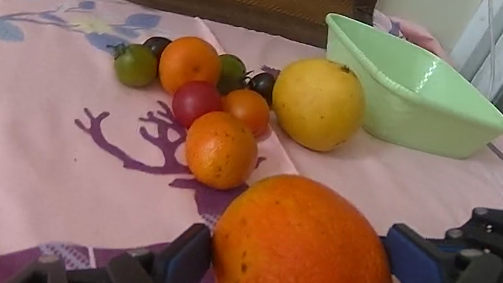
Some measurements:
[request] After mirroring the image left-to-right, which would appear higher, the yellow fruit located at 317,94 or the big orange located at 301,268?
[reply] the yellow fruit
[request] With +z pointing forward from the camera, does the yellow fruit located at 317,94 have the lesser z coordinate compared with the big orange located at 301,268?
[reply] no
